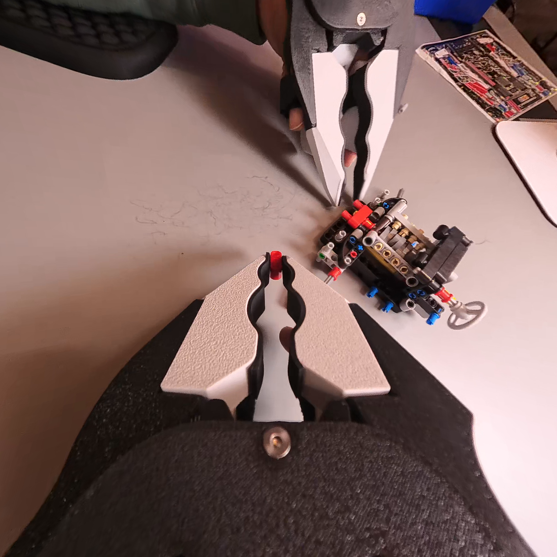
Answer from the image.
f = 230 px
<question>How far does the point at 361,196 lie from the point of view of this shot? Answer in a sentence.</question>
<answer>The camera sees the point at 361,196 at a depth of 20.3 centimetres.</answer>
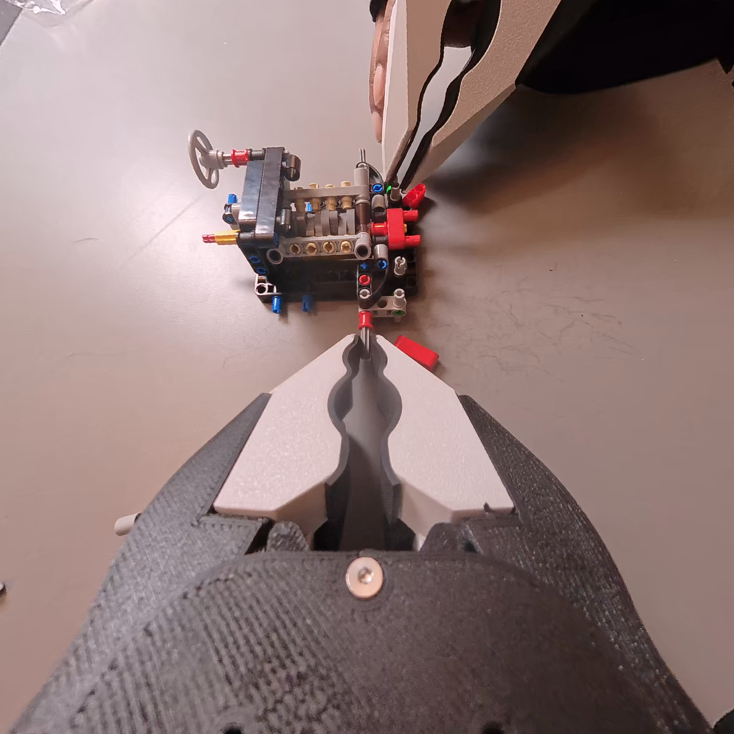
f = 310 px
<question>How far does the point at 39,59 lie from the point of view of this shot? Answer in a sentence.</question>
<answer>The camera sees the point at 39,59 at a depth of 24.3 centimetres.</answer>
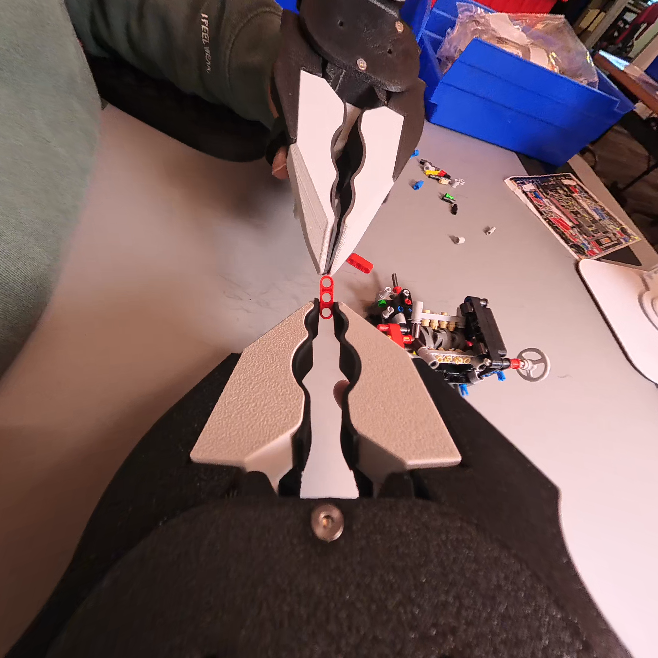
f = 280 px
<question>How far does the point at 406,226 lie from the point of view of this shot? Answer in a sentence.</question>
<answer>The camera sees the point at 406,226 at a depth of 29.9 centimetres.</answer>
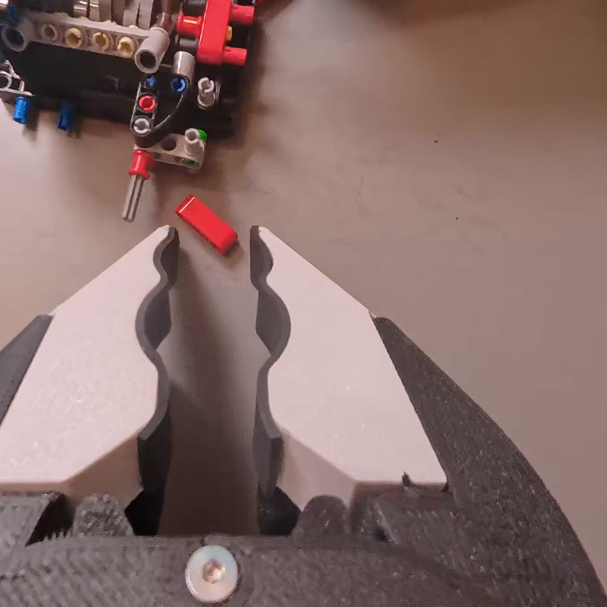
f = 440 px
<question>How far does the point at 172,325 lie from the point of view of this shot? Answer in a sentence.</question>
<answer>The camera sees the point at 172,325 at a depth of 14.8 centimetres.</answer>
